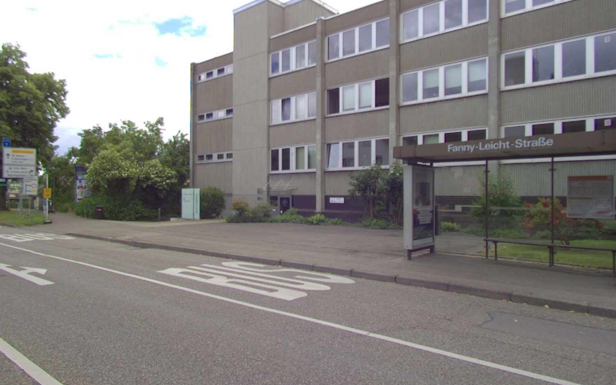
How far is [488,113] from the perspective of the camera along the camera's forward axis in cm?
1941

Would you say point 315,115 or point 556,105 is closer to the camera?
point 556,105

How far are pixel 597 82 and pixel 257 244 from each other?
14.8 meters

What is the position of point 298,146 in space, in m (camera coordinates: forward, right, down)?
(26.49, -0.60, -2.87)

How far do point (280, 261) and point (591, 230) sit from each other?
7.70 m

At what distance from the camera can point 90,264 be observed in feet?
35.8

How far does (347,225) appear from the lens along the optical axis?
23629mm

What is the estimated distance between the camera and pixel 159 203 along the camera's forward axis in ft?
102

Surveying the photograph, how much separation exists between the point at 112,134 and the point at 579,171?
38675mm

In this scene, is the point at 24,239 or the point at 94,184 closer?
the point at 24,239

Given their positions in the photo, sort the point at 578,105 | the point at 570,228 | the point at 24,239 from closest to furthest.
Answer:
the point at 570,228
the point at 578,105
the point at 24,239

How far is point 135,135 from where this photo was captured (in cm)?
3445

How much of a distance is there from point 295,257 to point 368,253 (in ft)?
6.54

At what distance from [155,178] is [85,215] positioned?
532 cm

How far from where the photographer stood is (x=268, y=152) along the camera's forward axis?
28.0 metres

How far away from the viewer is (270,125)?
92.3 feet

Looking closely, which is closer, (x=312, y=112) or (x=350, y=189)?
(x=350, y=189)

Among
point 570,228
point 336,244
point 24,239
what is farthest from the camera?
point 24,239

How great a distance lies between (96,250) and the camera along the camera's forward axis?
14.4 meters

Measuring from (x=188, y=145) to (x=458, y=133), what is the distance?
22.2 meters

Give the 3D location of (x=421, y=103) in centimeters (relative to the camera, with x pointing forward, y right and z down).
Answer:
(2151, 581, -446)

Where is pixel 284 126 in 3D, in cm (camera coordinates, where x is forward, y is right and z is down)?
(2723, -157, -424)

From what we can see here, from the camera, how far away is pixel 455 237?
17708mm
